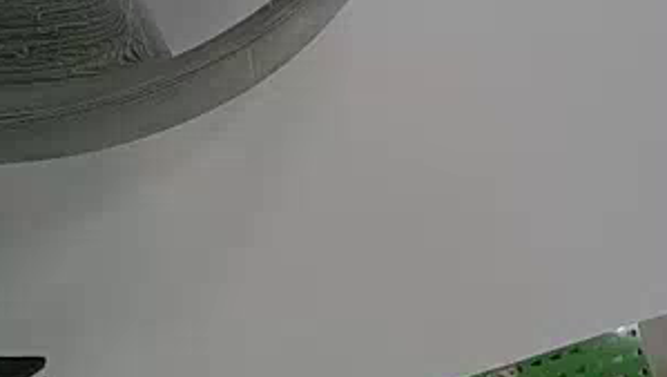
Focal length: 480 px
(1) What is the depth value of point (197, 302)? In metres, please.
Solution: It's 0.235 metres away.
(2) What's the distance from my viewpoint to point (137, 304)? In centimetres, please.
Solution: Its depth is about 23.1 centimetres.
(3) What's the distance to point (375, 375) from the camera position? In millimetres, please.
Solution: Approximately 249 millimetres.
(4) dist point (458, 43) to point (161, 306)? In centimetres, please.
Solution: They're about 20.1 centimetres apart.
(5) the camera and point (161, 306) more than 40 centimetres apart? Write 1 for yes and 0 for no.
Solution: 0
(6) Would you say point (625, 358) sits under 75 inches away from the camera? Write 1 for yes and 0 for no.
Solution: 1
